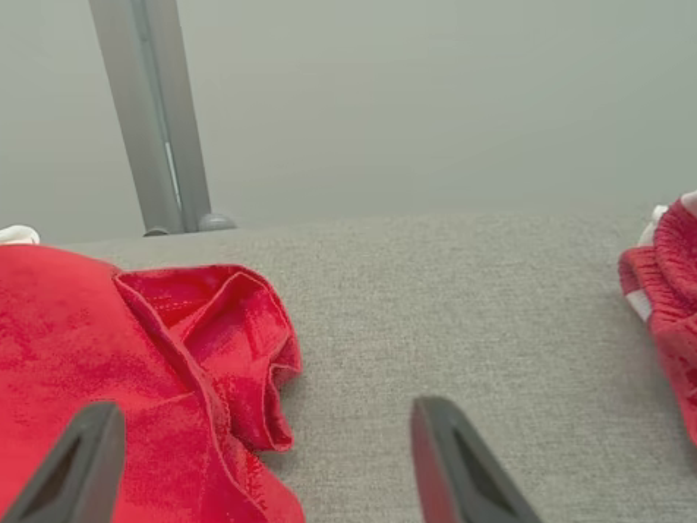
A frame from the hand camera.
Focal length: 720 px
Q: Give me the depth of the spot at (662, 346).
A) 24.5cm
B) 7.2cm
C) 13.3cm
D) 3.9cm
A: A
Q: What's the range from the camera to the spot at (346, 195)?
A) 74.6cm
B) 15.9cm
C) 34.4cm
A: A
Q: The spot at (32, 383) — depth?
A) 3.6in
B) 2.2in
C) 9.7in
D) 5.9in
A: C
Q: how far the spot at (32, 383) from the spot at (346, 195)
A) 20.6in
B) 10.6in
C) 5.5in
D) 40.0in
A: A
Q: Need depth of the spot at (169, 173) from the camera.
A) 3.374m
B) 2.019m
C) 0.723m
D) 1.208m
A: C
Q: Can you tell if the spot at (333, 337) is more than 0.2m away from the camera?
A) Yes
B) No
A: A
